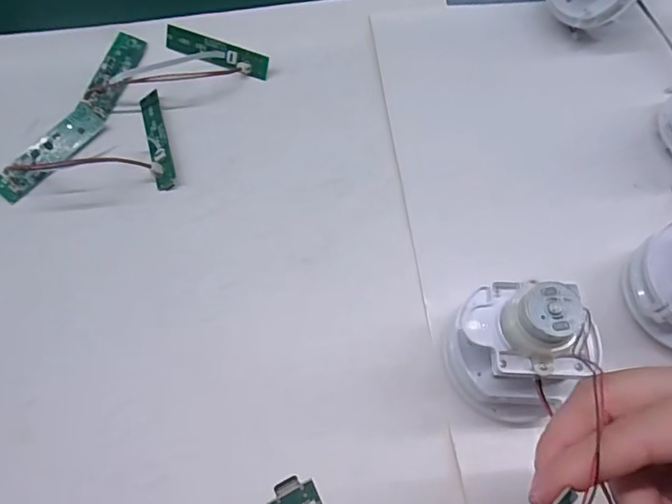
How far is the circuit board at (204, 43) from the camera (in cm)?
37.7
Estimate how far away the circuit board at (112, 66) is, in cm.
37.1
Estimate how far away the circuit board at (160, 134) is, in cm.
34.8
